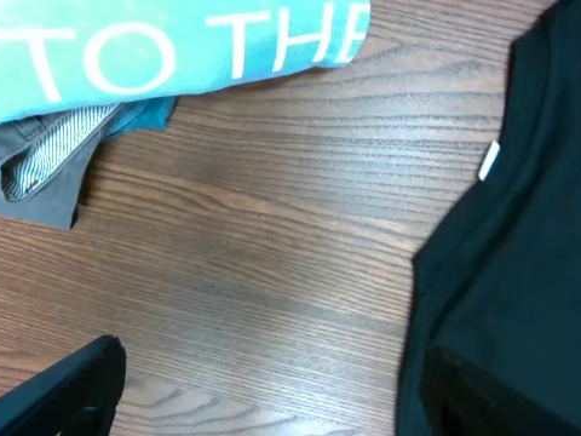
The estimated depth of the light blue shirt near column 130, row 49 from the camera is 0.170 m.
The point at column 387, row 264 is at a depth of 0.287 m.
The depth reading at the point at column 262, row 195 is 0.281 m.
